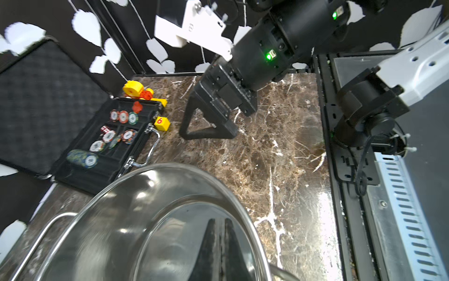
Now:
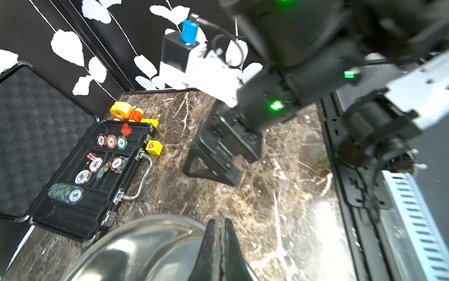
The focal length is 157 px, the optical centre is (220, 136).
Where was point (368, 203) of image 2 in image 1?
[356, 178]
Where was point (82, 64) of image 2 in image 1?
[99, 44]
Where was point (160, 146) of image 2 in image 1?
[167, 122]
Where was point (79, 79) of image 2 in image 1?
[96, 58]
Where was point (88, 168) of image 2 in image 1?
[101, 139]
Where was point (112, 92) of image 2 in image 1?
[125, 74]
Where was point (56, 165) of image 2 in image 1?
[74, 134]
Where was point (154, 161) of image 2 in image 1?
[161, 136]
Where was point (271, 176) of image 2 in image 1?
[268, 153]
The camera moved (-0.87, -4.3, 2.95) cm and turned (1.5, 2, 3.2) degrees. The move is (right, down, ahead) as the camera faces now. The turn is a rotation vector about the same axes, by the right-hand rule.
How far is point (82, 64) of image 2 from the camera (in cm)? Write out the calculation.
In image 1: (99, 44)
Lens distortion: small, but non-square pixels can throw off triangulation
Depth by eye ≈ 52.7 cm
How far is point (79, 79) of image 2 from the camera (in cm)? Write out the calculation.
In image 1: (96, 58)
Lens distortion: small, but non-square pixels can throw off triangulation
Depth by eye ≈ 52.0 cm
